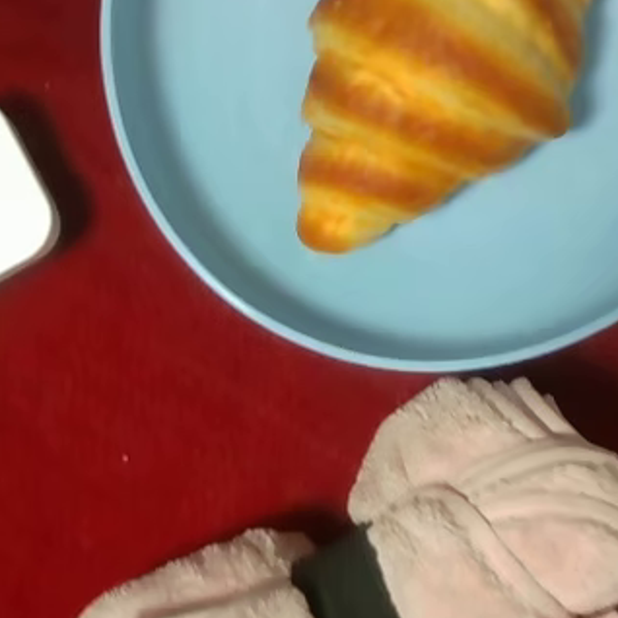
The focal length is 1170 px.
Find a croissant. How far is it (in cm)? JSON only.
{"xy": [446, 53], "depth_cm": 33.4}
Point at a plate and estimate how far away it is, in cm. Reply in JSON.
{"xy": [572, 238], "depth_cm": 38.5}
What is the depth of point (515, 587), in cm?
33.8
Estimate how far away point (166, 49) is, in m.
0.42
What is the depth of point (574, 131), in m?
0.39
